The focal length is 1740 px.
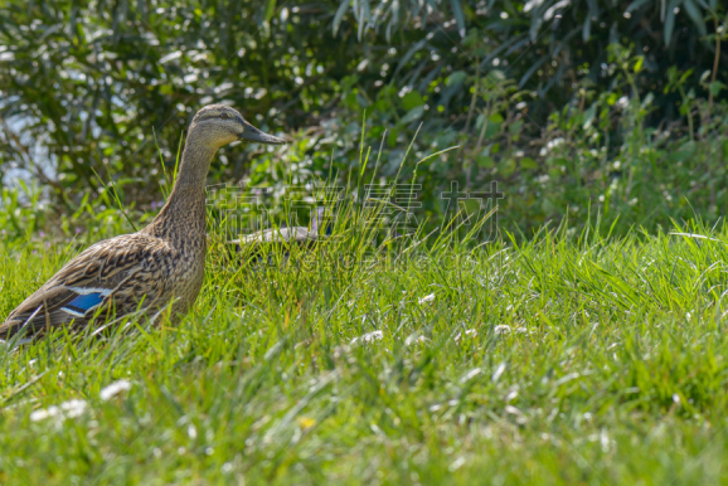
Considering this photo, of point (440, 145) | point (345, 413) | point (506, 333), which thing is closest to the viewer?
point (345, 413)

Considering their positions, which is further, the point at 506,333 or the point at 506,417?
the point at 506,333

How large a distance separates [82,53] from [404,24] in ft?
10.4

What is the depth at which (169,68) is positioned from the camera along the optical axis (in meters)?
14.3

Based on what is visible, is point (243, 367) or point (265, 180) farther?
point (265, 180)

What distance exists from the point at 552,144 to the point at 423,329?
4709 mm

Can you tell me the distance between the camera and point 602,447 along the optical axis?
3.97 meters

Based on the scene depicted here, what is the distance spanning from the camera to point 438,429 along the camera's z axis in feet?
14.1

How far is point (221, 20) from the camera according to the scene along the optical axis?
1357 centimetres

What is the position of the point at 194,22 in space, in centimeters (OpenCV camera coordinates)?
(-135, -176, 1382)

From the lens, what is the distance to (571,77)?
40.6 ft

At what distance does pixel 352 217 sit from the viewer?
7.59 metres

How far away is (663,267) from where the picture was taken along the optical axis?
6.76 metres

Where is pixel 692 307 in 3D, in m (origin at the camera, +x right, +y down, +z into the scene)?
(1.14, 0.23, 6.09)

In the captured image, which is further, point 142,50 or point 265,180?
point 142,50

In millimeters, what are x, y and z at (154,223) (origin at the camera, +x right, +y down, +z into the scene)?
(-870, -81, 7225)

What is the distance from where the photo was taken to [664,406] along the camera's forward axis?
178 inches

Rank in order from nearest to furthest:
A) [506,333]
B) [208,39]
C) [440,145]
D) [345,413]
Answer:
[345,413] → [506,333] → [440,145] → [208,39]

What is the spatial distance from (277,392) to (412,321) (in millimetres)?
1706

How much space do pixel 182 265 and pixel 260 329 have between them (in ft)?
3.07

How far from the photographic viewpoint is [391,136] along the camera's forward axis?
10.5 meters

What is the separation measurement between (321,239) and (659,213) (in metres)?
2.71

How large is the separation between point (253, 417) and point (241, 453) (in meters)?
0.20
